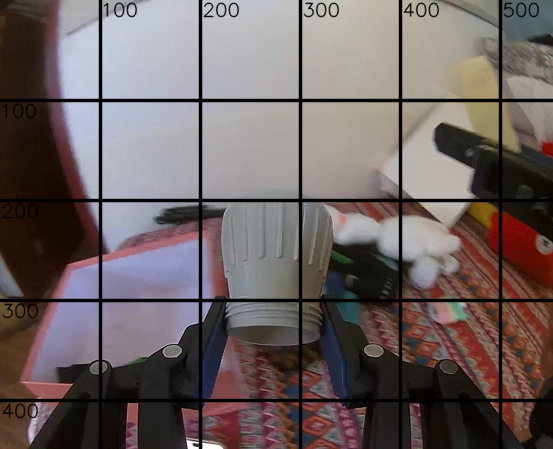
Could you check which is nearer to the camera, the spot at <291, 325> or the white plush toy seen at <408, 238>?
The spot at <291, 325>

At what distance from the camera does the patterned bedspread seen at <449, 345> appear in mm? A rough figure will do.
336 millimeters

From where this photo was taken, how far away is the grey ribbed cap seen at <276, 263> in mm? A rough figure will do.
94 millimeters

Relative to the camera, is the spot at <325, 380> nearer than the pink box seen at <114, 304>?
Yes

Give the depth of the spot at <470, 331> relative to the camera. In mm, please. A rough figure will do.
346 millimeters

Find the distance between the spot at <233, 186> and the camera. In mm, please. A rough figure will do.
844 millimeters

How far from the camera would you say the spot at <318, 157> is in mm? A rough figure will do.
823 millimeters

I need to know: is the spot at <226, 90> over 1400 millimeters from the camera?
No

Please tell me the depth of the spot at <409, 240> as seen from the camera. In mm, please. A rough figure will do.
498 millimeters

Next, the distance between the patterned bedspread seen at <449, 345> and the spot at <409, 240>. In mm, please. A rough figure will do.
241 millimeters

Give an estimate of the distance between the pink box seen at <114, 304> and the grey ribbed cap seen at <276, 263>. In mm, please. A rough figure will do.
558 millimeters

